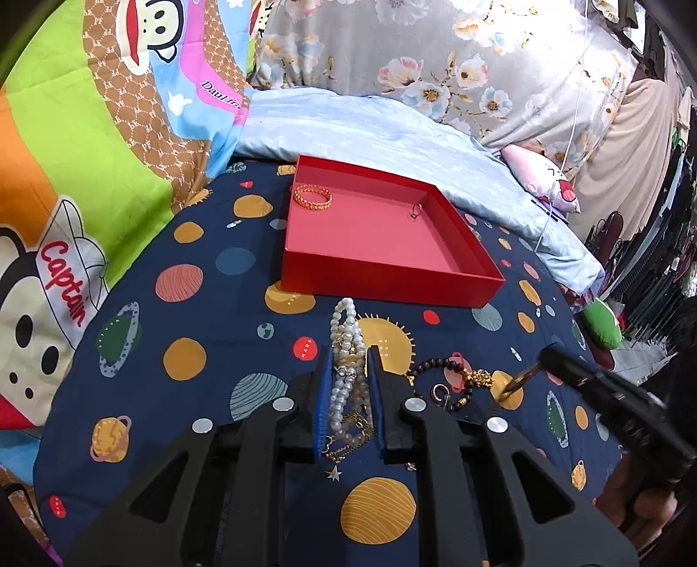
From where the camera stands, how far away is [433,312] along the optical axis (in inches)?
11.04

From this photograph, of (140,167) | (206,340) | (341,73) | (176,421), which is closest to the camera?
(176,421)

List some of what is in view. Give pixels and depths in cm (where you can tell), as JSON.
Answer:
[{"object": "small ring", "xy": [440, 389]}, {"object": "dark bead bracelet", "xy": [440, 366]}, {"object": "colourful cartoon-monkey quilt", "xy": [87, 130]}, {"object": "gold bangle", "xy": [312, 197]}, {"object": "red tray", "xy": [384, 279], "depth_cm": 24.3}, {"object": "pale blue blanket", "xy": [370, 130], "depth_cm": 68.0}]

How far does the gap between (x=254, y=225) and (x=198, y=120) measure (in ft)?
0.83

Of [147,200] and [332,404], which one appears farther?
[147,200]

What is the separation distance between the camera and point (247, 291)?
0.23m

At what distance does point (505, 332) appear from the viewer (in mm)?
291

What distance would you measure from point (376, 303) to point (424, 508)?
0.23m

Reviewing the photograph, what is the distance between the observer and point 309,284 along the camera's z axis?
239mm

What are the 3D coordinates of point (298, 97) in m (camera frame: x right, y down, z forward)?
(-0.183, -0.679, 0.795)

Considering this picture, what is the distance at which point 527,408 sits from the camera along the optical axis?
0.711ft

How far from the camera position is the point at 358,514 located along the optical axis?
0.416ft

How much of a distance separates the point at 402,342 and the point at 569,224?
149.2cm

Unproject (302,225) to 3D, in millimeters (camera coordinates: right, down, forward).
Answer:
(-56, -72, 322)

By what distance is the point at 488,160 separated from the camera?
3.341 ft

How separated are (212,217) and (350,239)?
0.17 m

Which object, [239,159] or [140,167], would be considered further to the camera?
[239,159]

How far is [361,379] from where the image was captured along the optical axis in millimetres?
116
